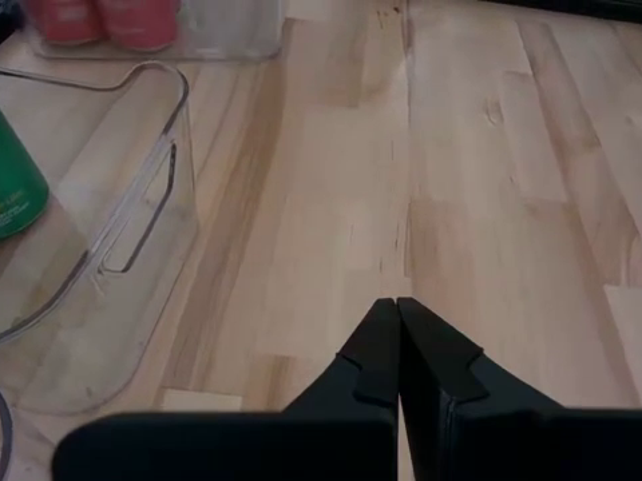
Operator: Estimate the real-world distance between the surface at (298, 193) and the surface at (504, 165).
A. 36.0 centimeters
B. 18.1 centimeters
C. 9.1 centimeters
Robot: B. 18.1 centimeters
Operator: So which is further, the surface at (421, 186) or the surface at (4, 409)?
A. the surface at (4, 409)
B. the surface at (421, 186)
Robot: B. the surface at (421, 186)
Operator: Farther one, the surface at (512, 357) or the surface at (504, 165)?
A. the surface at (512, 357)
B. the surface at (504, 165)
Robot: B. the surface at (504, 165)
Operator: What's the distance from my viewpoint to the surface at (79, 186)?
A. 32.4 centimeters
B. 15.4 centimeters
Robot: A. 32.4 centimeters
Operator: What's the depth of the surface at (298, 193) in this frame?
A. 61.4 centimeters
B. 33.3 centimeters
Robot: B. 33.3 centimeters
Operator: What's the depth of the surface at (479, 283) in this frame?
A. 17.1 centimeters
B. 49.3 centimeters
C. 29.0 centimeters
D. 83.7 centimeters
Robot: C. 29.0 centimeters
